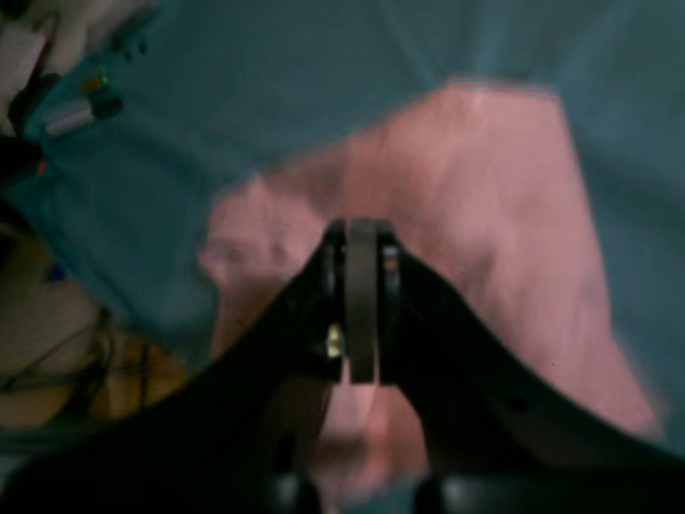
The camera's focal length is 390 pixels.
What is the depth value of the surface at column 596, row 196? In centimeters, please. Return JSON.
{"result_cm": 18.4}
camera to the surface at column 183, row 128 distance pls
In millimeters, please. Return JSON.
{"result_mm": 364}
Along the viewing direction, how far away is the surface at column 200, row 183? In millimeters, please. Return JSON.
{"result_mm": 334}
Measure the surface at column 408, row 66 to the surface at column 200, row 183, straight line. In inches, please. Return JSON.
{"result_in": 7.5}
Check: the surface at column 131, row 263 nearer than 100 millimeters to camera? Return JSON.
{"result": false}
